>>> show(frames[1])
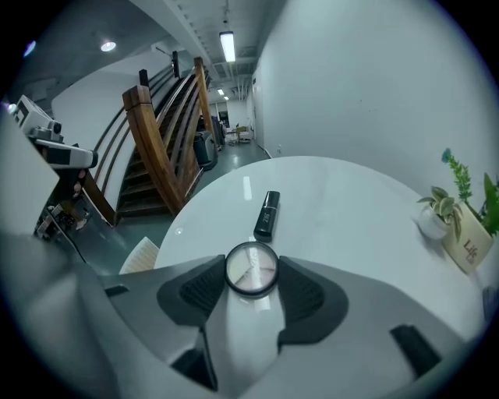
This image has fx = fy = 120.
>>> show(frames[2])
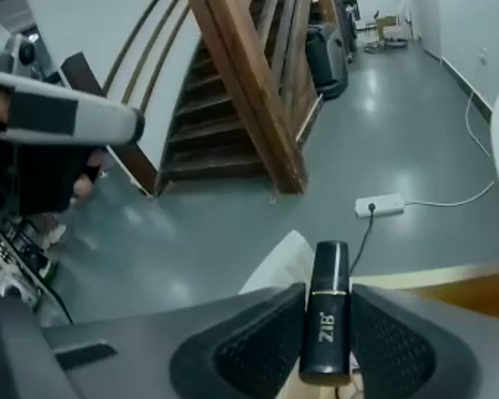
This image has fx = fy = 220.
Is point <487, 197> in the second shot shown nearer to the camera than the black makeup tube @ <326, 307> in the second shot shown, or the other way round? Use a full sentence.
Of point <487, 197> in the second shot shown and the black makeup tube @ <326, 307> in the second shot shown, the one nearer the lens is the black makeup tube @ <326, 307> in the second shot shown.

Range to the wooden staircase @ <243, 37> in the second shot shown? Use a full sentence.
The depth of the wooden staircase @ <243, 37> in the second shot shown is 0.752 meters.

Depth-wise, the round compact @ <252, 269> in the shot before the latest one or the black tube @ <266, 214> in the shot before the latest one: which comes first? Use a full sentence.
The round compact @ <252, 269> in the shot before the latest one and the black tube @ <266, 214> in the shot before the latest one differ in depth, and the closer of them is the round compact.

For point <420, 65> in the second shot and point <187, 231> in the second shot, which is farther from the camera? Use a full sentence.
Comparing how far point <420, 65> in the second shot and point <187, 231> in the second shot are from the camera, the farther is point <420, 65> in the second shot.

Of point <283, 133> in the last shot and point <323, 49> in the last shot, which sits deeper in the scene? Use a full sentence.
Of point <283, 133> in the last shot and point <323, 49> in the last shot, the more remote from the camera is point <323, 49> in the last shot.

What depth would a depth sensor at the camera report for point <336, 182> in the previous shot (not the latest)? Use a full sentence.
The distance from the camera to point <336, 182> in the previous shot (not the latest) comes out to 0.221 meters.

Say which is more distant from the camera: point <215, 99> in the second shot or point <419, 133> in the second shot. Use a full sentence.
Of point <215, 99> in the second shot and point <419, 133> in the second shot, the one sitting further away is point <215, 99> in the second shot.

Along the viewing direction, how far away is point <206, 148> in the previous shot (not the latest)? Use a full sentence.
From where the picture was taken, point <206, 148> in the previous shot (not the latest) is about 2.002 meters away.

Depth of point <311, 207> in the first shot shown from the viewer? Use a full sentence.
Looking through the camera, point <311, 207> in the first shot shown is about 0.173 meters away.

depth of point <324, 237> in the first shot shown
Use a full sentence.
From the lens, point <324, 237> in the first shot shown is about 0.129 meters away.

